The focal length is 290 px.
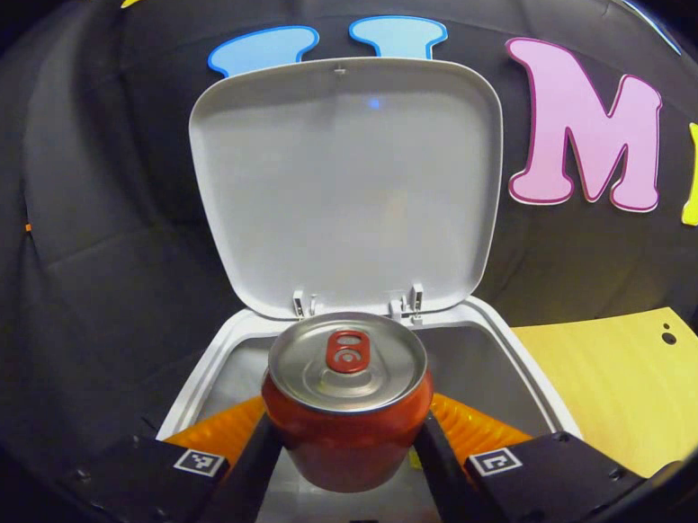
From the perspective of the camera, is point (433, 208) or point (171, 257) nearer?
point (433, 208)

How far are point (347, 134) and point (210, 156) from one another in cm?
8.6

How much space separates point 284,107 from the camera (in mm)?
140

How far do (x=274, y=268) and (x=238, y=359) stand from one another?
8.8 centimetres

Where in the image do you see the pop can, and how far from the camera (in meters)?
(347, 403), 0.084 meters

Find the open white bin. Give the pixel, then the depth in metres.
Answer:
(494, 326), 0.193 metres

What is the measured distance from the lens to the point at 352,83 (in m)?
0.132

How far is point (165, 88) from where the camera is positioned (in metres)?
0.299

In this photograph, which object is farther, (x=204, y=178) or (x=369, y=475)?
(x=204, y=178)

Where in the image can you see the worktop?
[629, 389]

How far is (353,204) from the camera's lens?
0.184 metres

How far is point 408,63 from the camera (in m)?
0.120

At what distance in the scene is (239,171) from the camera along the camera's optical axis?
163 mm

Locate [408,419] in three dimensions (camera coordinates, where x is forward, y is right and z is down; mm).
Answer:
(88, 22, 65)

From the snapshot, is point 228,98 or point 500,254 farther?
point 500,254

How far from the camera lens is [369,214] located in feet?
0.618

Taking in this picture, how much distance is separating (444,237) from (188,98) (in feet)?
1.360

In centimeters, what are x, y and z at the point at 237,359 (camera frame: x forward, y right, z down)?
(20.2, -8.8, 8.7)

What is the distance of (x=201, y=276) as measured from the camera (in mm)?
513

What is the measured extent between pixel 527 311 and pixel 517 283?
0.104 m
